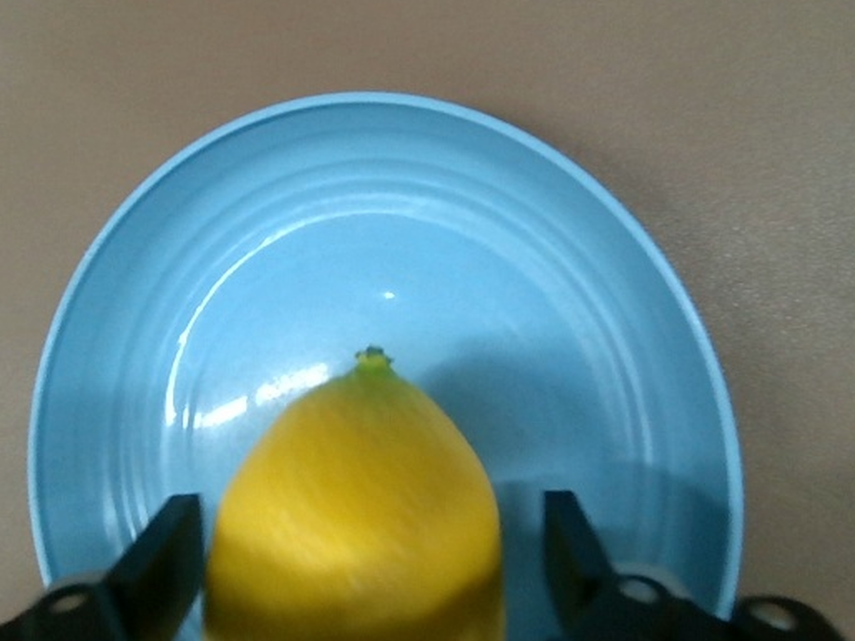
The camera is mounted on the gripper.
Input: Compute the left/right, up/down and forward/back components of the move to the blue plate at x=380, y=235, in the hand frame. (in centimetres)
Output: 0.1 cm right; 6.7 cm up; 3.2 cm forward
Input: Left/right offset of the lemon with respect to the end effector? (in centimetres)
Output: 0.1 cm left
